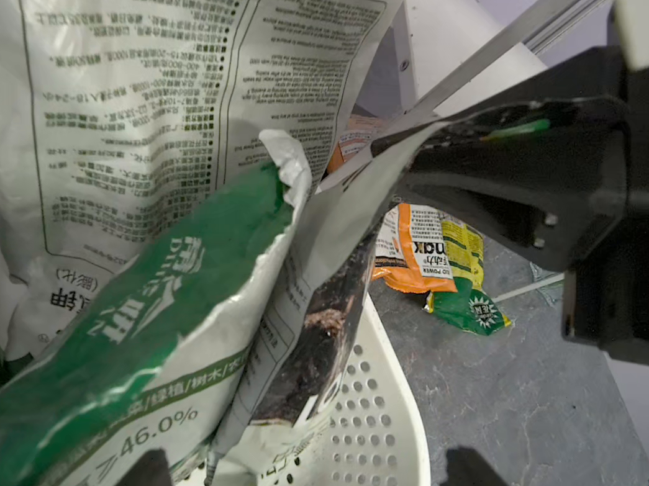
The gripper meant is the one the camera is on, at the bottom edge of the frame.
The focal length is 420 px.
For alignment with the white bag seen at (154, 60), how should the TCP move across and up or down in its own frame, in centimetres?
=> 5.1cm left and 7.3cm up
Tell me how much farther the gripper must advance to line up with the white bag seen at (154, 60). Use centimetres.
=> approximately 9.2cm
